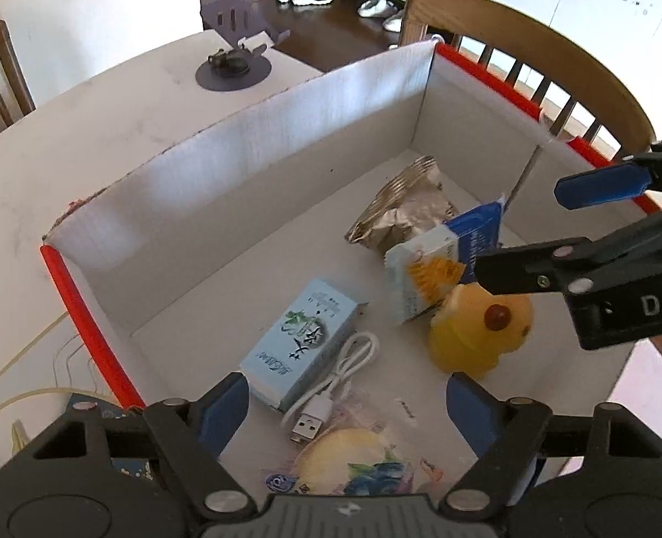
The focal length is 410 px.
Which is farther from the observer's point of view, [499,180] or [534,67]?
[534,67]

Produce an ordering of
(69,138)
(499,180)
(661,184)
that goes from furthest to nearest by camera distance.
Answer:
(69,138) → (499,180) → (661,184)

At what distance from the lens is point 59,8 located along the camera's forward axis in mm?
708

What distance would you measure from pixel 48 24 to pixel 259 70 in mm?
822

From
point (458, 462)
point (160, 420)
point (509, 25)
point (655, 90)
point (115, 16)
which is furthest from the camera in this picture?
point (655, 90)

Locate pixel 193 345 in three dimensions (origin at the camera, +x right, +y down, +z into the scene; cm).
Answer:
(-8.6, 4.7, 24.3)

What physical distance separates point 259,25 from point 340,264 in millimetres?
266

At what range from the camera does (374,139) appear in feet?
0.978

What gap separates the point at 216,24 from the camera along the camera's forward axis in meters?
0.333

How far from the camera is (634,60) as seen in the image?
1130 mm

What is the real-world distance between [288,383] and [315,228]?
0.413ft

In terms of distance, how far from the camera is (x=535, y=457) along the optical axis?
0.224ft

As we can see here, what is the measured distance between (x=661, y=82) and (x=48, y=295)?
73.47 inches

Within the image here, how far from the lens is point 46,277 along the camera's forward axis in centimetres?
26.3

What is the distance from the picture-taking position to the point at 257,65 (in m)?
0.409

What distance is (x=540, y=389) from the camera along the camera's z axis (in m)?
0.236

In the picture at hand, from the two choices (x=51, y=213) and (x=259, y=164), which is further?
(x=51, y=213)

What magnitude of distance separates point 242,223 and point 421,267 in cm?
11.6

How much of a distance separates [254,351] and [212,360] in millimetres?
44

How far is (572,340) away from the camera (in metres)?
0.256

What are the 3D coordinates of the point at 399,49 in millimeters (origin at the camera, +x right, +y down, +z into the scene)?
(43, -144, 241)

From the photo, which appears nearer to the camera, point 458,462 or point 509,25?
point 458,462

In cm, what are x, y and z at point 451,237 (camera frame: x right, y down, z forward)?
(6.6, -1.8, 21.8)
